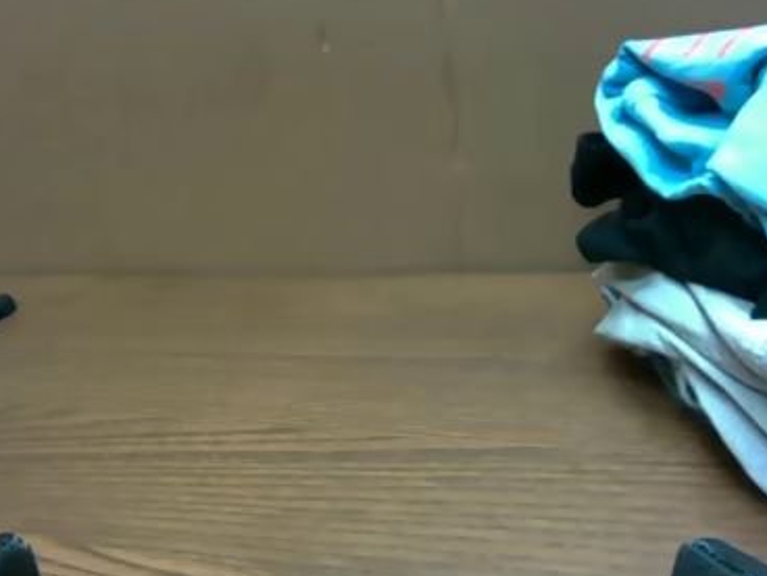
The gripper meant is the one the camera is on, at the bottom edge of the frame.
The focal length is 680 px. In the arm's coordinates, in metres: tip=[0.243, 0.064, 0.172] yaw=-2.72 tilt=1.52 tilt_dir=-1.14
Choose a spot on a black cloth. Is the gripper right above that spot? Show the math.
Black cloth: pixel (684, 236)
Spot straight below the gripper: below the image
Offset right in the image ≈ 0.169 m
Offset up in the image ≈ 0.277 m
Image right, in the arm's axes = (cos(yaw), sin(yaw)) = (cos(-2.72), sin(-2.72)) = (-0.912, -0.409)
Image up, in the arm's axes = (-sin(yaw), cos(yaw)) = (0.409, -0.912)
Move = offset right × image right + offset up × image up = 0.169 × (-0.912, -0.409) + 0.277 × (0.409, -0.912) = (-0.041, -0.322) m
Target = tip + move = (0.243, 0.064) + (-0.041, -0.322) = (0.202, -0.258) m
Distance to move = √((-0.041)² + (-0.322)²) = 0.325 m
Lined up (within 0.02 m)? 0.325 ≥ 0.02, so no
